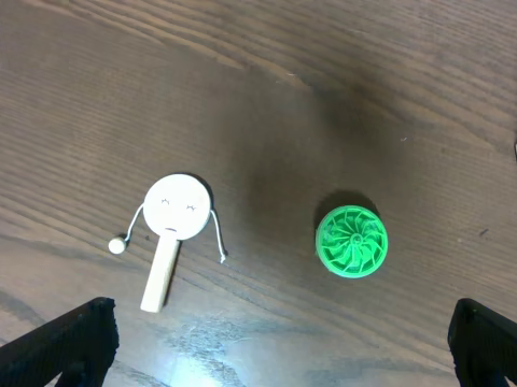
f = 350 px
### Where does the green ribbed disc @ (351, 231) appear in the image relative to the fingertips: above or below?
above

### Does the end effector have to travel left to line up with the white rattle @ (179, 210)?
yes

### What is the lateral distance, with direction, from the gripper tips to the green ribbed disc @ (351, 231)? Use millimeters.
right by 53mm

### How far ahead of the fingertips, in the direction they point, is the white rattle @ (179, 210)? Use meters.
0.161m

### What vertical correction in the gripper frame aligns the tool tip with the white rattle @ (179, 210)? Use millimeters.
down by 55mm

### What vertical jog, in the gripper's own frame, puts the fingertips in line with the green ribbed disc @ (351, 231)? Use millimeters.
down by 61mm

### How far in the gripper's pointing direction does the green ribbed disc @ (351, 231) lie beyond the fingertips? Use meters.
0.141m

